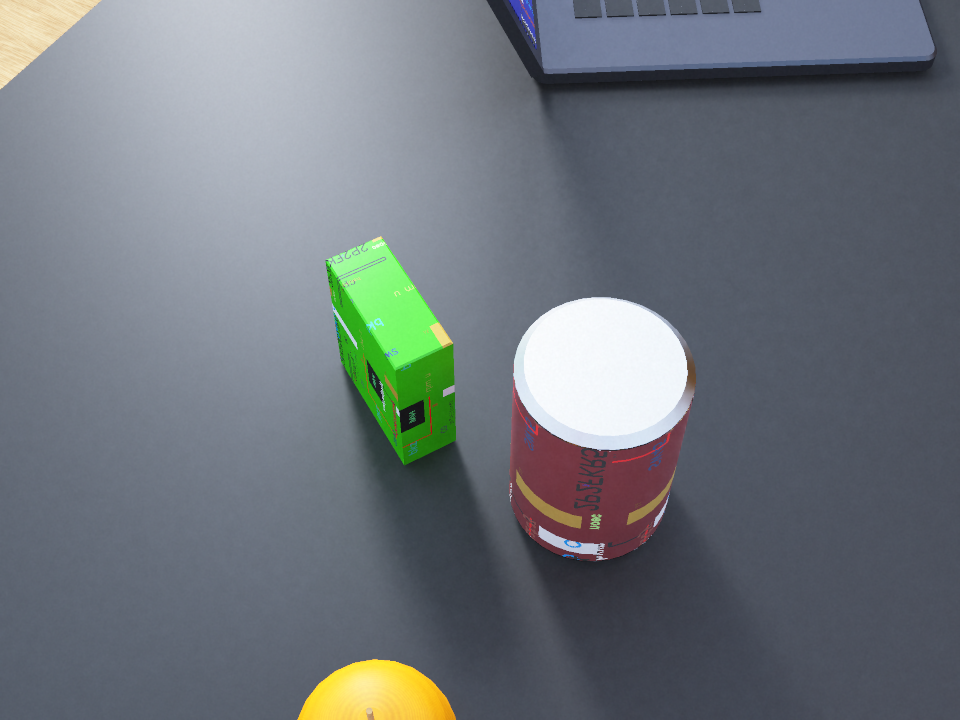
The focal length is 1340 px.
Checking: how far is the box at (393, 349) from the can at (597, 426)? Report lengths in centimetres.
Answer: 10.2cm
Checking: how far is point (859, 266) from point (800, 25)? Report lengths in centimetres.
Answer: 17.1cm
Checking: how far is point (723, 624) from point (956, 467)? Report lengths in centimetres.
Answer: 14.3cm
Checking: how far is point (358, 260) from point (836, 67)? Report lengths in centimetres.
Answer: 33.9cm
